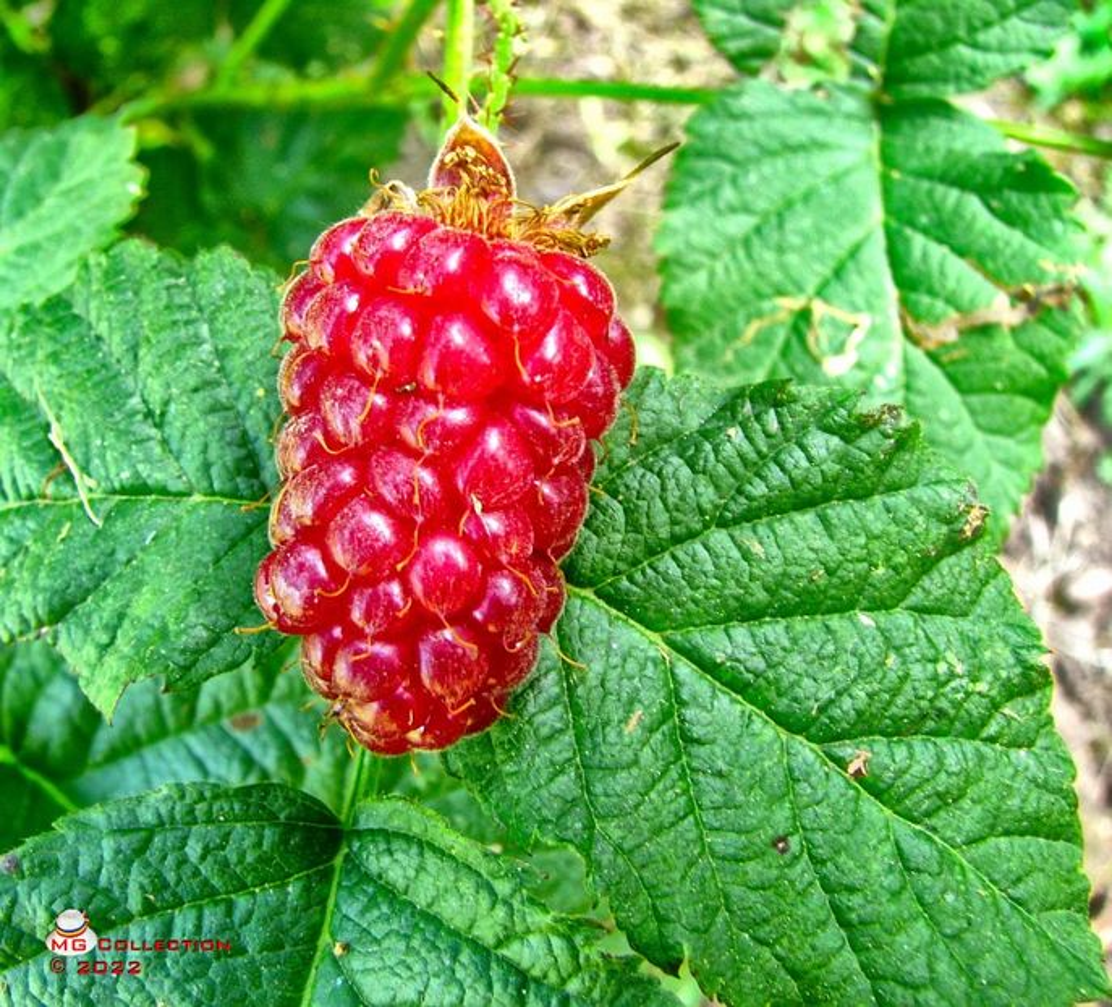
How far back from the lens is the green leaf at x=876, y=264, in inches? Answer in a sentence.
Relative to the camera, the green leaf at x=876, y=264 sits at a depth of 6in.

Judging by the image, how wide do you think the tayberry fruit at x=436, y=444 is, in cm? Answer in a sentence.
The real-world width of the tayberry fruit at x=436, y=444 is close to 2cm.

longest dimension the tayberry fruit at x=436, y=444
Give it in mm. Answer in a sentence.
Based on the photo, the length of the tayberry fruit at x=436, y=444 is estimated at 40mm.

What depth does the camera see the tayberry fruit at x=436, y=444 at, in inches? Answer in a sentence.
From the lens, the tayberry fruit at x=436, y=444 is about 4in away.

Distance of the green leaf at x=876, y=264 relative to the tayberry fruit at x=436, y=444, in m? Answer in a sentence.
Measured in 3D, the distance from the tayberry fruit at x=436, y=444 to the green leaf at x=876, y=264 is 0.07m.

